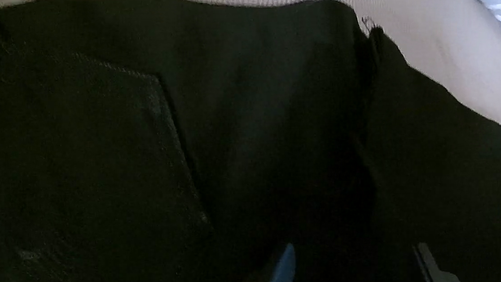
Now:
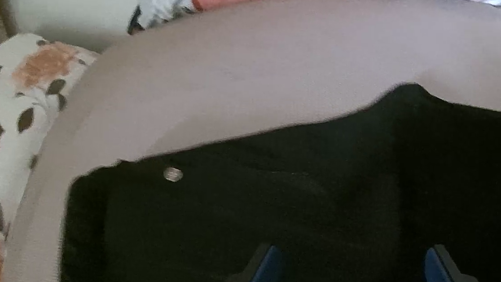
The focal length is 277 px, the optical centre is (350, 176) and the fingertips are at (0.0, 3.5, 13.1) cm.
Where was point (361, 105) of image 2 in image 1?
[274, 1]
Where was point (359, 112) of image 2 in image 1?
[266, 10]
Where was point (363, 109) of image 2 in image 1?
[274, 7]
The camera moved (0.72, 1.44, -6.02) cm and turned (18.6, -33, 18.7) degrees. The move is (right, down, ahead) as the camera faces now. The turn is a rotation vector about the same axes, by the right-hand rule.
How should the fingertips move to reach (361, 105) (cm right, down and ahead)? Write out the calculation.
Match in image 1: (274, 1)
Lens distortion: too large to triangulate
Depth by eye: about 24.4 cm
Right of the camera = (x - centre x) * depth / focal length = (361 - 350) * 24.4 / 277 = 1.0 cm
Down from the camera = (y - centre y) * depth / focal length = (105 - 176) * 24.4 / 277 = -6.3 cm
From the fingertips = (right, down, depth) - fingertips = (1.0, -6.3, 24.4) - (0.0, 3.5, 13.1) = (1.0, -9.8, 11.3) cm
Between the fingers? no
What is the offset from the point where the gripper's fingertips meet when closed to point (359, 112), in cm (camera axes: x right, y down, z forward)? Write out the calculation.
Match in image 1: (266, 10)
Lens distortion: too large to triangulate
Depth by eye: about 21.9 cm
Right of the camera = (x - centre x) * depth / focal length = (359 - 350) * 21.9 / 277 = 0.7 cm
Down from the camera = (y - centre y) * depth / focal length = (112 - 176) * 21.9 / 277 = -5.1 cm
From the fingertips = (right, down, depth) - fingertips = (0.7, -5.1, 21.9) - (0.0, 3.5, 13.1) = (0.7, -8.6, 8.8) cm
Between the fingers? no
